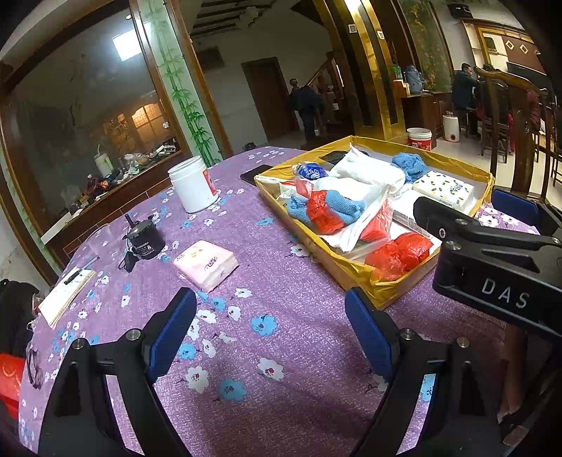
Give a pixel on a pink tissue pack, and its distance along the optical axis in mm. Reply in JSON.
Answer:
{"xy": [204, 263], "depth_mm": 242}

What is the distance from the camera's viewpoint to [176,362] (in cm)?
16.3

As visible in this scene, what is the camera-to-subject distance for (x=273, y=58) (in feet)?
13.11

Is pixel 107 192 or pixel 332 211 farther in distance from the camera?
pixel 107 192

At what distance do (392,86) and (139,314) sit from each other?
247.0cm

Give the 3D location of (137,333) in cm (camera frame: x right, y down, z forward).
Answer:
(-5.2, 4.1, 6.7)

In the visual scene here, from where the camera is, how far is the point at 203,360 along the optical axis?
0.16m

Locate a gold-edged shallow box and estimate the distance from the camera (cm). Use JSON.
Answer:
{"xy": [365, 277], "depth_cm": 14.0}

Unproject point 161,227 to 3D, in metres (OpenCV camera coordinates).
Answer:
(-0.245, -0.006, 0.446)

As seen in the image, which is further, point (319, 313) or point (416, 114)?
point (416, 114)

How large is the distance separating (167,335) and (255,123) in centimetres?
512.3

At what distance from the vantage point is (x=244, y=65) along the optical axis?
151.66 inches

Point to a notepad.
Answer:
[65,296]

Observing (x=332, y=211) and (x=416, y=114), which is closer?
(x=332, y=211)

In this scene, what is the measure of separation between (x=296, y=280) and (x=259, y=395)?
4.59 inches

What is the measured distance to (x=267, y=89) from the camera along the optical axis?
433.4 centimetres

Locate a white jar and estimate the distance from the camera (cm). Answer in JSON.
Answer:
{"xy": [191, 184], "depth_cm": 42.6}

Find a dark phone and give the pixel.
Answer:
(254, 172)

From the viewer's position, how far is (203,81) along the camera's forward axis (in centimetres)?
107.9

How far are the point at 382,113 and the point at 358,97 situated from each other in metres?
0.29

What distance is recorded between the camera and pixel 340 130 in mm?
2774

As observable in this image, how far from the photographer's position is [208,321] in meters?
0.20
